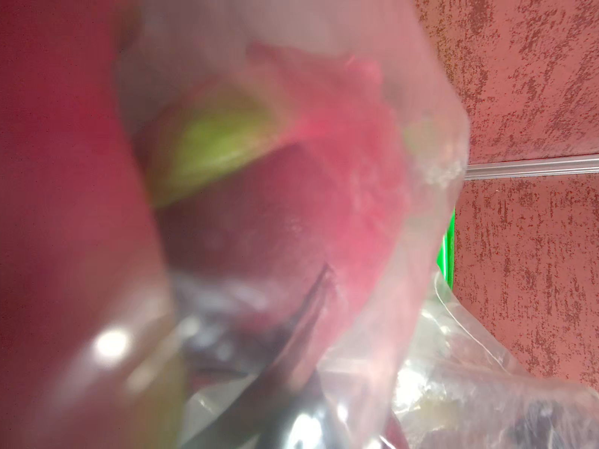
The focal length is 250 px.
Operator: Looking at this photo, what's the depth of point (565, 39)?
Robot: Approx. 32.1 centimetres
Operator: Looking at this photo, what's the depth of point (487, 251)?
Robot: Approx. 69.7 centimetres
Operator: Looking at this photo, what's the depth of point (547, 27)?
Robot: Approx. 31.0 centimetres
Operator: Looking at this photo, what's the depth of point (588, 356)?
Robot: Approx. 57.0 centimetres
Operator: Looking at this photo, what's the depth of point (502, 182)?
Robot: Approx. 70.4 centimetres
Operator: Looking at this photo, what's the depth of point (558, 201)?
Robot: Approx. 63.8 centimetres
